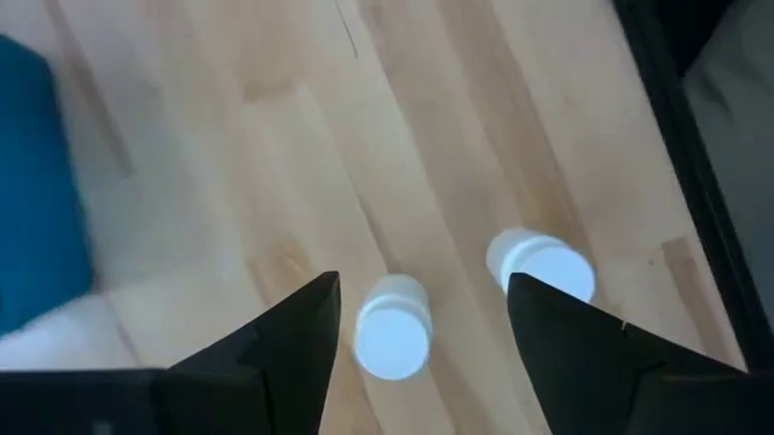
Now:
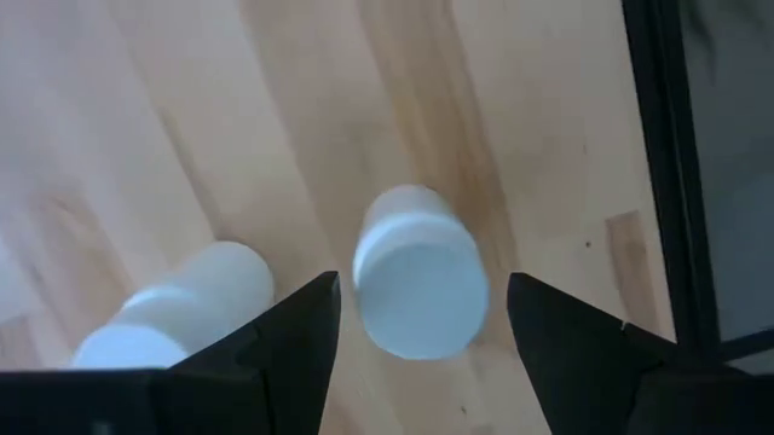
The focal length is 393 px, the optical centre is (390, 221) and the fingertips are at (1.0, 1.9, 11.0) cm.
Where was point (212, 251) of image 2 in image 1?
[386, 281]
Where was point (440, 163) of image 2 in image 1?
[539, 210]
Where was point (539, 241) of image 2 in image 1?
[615, 260]
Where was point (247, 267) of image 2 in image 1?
[409, 290]
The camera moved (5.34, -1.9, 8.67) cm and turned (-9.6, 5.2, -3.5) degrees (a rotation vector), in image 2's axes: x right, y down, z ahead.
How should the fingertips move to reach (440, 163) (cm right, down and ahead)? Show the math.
Match in image 1: (539, 210)
Lens distortion: small
With the camera's turn undone = (539, 210) rotated by (9.6, -5.2, 3.5) degrees = (504, 153)
Disparity in x = 504 - 440 = 64 px
Pixels from centre = 504 - 390 = 114 px
Depth = (focal length * move right - pixels from centre * move ahead) / disparity = (393 * 5.34 - 114 * 8.67) / 64 = (2098.62 - 988.38) / 64 = 1110.24 / 64 = 17.3 cm
Right of the camera = (x - centre x) * depth / focal length = (440 - 390) * 17.3 / 393 = 2.2 cm
Down from the camera = (y - centre y) * depth / focal length = (163 - 221) * 17.3 / 393 = -2.6 cm
Offset = (right, down, depth) - fingertips = (2.2, -2.6, 17.3) - (1.0, 1.9, 11.0) = (1.2, -4.5, 6.3) cm
Between the fingers? no
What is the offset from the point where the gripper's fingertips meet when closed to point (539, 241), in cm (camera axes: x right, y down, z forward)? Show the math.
Match in image 1: (615, 260)
Lens distortion: small
With the camera's turn undone = (615, 260) rotated by (9.6, -5.2, 3.5) degrees = (568, 206)
Disparity in y = 206 - 241 = -35 px
Pixels from centre = 206 - 221 = -15 px
Depth = (focal length * move down - pixels from centre * move ahead) / disparity = (393 * (-1.9) - (-15) * 8.67) / (-35) = (-746.7 - (-130.05)) / (-35) = -616.65 / (-35) = 17.6 cm
Right of the camera = (x - centre x) * depth / focal length = (539 - 390) * 17.6 / 393 = 6.7 cm
Down from the camera = (y - centre y) * depth / focal length = (241 - 221) * 17.6 / 393 = 0.9 cm
Offset = (right, down, depth) - fingertips = (6.7, 0.9, 17.6) - (1.0, 1.9, 11.0) = (5.7, -1.0, 6.6) cm
Between the fingers? no
